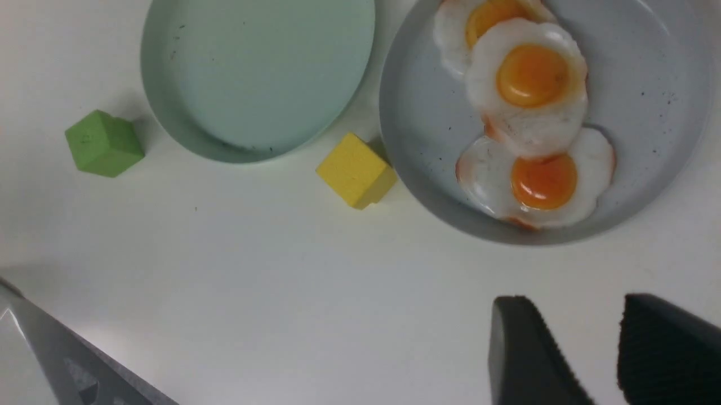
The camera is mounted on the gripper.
Of the two, the grey-blue plate at column 648, row 84 and the point at column 101, row 238, the farther is the point at column 101, row 238.
The grey-blue plate at column 648, row 84 lies at a distance from the yellow cube at column 355, row 170 of about 179 millimeters.
When the yellow cube at column 355, row 170 and the point at column 253, row 63 are compared by camera distance, the farther is the point at column 253, row 63.
Between the green cube at column 103, row 142 and the point at column 170, row 268, the distance is 104 millimeters.
Measured point to point, the point at column 472, row 19 and the point at column 253, row 63 are 163 millimeters apart.
